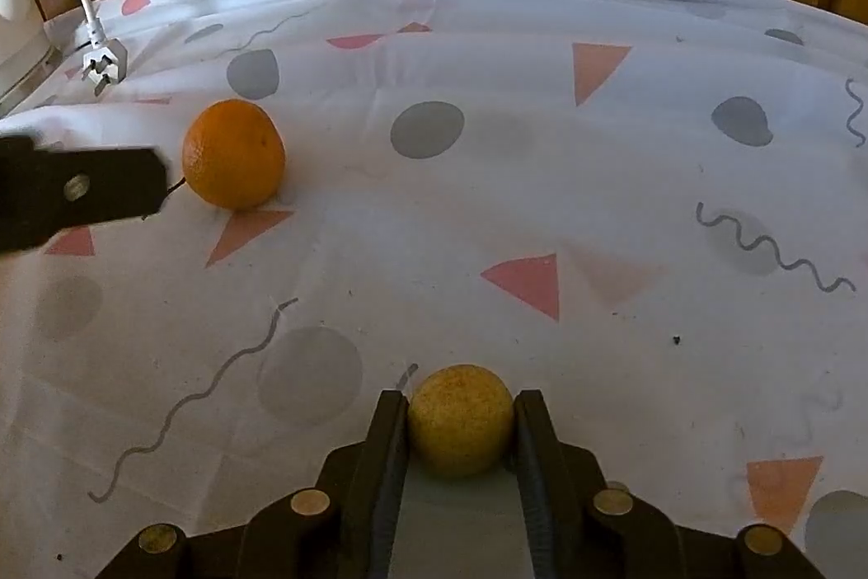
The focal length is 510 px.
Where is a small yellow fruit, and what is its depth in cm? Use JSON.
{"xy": [459, 418], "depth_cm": 10.6}
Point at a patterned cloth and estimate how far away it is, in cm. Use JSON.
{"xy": [789, 262], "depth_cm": 15.0}
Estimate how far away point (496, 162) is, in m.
0.19
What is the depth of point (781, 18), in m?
0.26
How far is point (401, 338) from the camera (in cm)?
14.1
